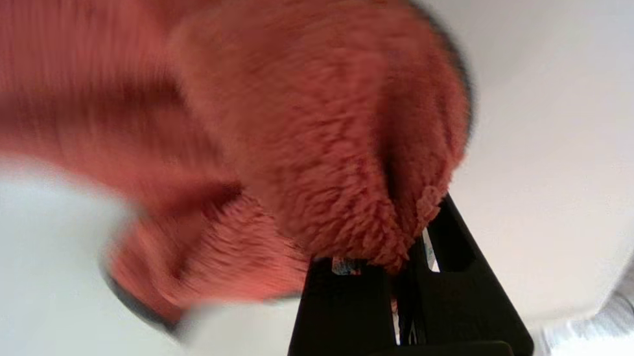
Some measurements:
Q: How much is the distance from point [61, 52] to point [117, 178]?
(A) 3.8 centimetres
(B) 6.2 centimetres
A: A
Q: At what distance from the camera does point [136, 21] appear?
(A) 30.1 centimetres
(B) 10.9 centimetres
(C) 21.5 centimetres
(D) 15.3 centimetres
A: B
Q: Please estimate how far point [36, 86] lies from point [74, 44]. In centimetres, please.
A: 1.7 centimetres
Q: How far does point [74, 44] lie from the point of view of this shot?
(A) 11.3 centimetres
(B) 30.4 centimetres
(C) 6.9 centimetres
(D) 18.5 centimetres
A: A
